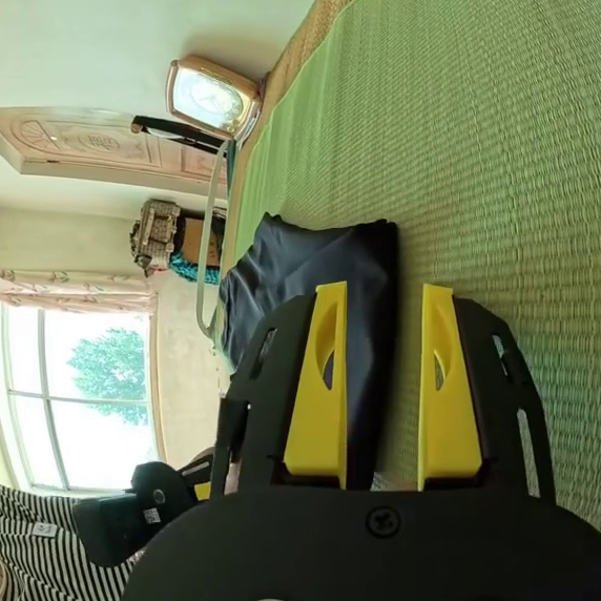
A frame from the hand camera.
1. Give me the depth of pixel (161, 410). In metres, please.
3.217 metres
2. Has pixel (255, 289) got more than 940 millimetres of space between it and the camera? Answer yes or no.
no
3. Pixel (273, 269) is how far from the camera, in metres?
0.473 metres
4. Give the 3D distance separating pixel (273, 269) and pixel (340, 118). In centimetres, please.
24.5 centimetres
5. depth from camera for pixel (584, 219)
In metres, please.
0.088 metres
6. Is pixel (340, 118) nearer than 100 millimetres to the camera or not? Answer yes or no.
no
